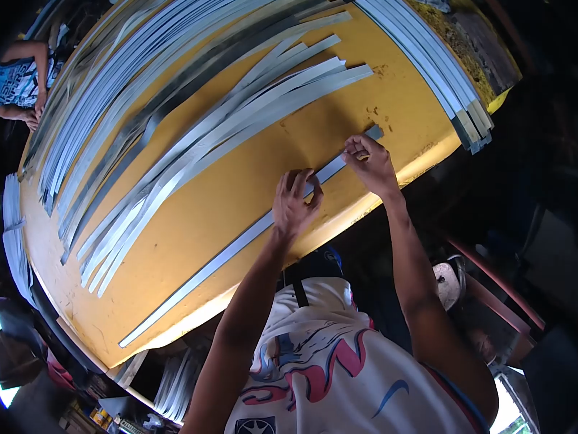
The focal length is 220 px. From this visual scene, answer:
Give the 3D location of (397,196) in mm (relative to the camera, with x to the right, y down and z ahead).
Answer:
(190, -38, 357)

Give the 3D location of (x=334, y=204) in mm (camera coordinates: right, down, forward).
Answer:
(98, -28, 473)

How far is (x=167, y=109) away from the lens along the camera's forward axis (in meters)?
0.41

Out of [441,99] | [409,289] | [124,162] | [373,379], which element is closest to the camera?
[373,379]

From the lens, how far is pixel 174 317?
1.841 feet

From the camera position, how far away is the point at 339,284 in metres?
0.53

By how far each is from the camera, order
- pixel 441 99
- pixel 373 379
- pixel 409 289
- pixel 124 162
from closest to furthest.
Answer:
1. pixel 373 379
2. pixel 409 289
3. pixel 441 99
4. pixel 124 162

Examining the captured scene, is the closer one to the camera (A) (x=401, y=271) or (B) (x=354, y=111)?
(A) (x=401, y=271)

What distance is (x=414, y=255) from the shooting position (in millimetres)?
352

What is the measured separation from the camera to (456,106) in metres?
0.39

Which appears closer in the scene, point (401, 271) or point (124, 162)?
point (401, 271)

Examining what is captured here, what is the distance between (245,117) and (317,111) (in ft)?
0.51

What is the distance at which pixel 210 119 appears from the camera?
17.04 inches

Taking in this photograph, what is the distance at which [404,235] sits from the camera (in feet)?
1.18

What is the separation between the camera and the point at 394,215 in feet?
1.21

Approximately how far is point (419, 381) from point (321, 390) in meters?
0.12

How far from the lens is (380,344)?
0.24 metres

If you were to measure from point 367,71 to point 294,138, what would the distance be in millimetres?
242

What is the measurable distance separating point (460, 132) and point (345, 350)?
57.6 centimetres

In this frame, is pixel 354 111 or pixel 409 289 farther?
pixel 354 111

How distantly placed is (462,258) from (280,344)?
98.9 centimetres

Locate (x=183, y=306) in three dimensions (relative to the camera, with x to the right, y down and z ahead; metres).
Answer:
(-0.306, 0.253, 0.553)

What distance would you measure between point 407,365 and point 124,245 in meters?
0.70
